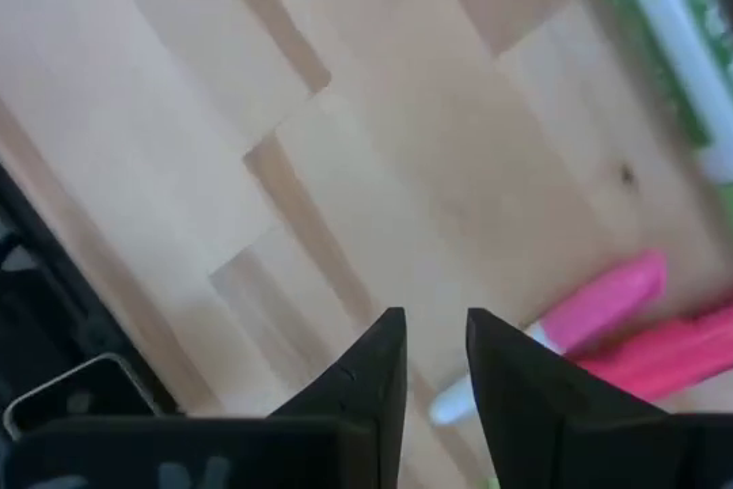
1. Of the two sideways gaps around the pink-capped marker at pixel (x=589, y=313), is the gap to the left border the larger one?
yes
2. Suppose the lens faces north horizontally: is the pink-capped marker at pixel (x=589, y=313) more to the east or west of the image centre?
east
3. To spot the green-and-white marker at pixel (x=688, y=45) near the beginning of an edge-to-edge sweep of the photo, should the sweep begin at the left or right edge?
right
4. Pushed sideways the long way to the frame's border, which border does the green-and-white marker at pixel (x=688, y=45) hit, right or left?
left
